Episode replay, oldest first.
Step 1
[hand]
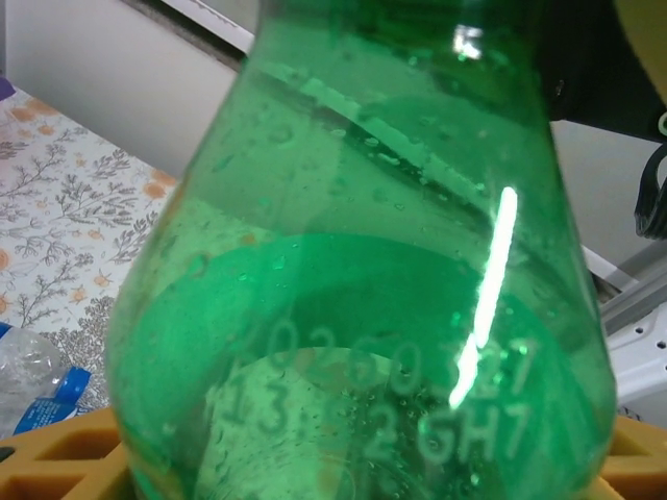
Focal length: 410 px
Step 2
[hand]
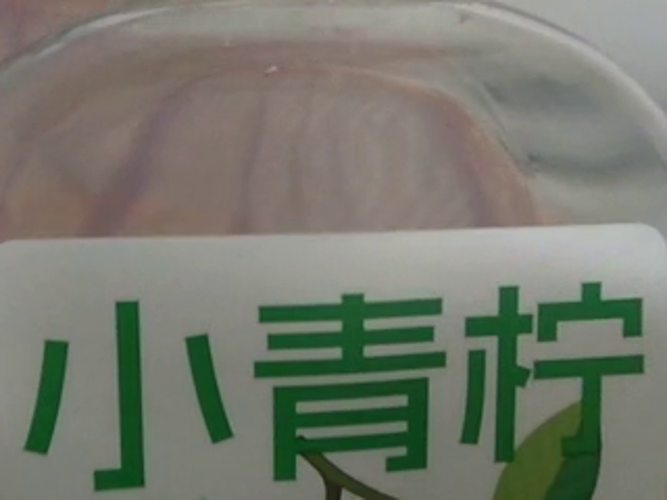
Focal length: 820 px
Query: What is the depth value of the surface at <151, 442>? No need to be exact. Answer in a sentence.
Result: The camera is separated from the surface at <151, 442> by 2 inches.
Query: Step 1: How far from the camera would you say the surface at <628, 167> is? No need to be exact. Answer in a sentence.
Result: The estimated depth of the surface at <628, 167> from the camera is 23 inches.
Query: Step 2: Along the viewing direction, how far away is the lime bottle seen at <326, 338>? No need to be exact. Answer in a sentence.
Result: The lime bottle seen at <326, 338> sits 2 inches from the camera.
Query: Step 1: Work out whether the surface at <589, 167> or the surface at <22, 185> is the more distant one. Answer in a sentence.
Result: Out of the surface at <589, 167> and the surface at <22, 185>, the one further from the camera is the surface at <589, 167>.
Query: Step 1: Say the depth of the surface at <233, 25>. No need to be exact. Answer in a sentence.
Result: Measured from the camera, the surface at <233, 25> is 23 inches away.
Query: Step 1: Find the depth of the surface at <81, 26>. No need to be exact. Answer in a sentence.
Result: The estimated depth of the surface at <81, 26> from the camera is 25 inches.
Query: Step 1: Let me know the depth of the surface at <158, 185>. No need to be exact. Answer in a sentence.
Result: Along the camera's viewing axis, the surface at <158, 185> is 23 inches out.
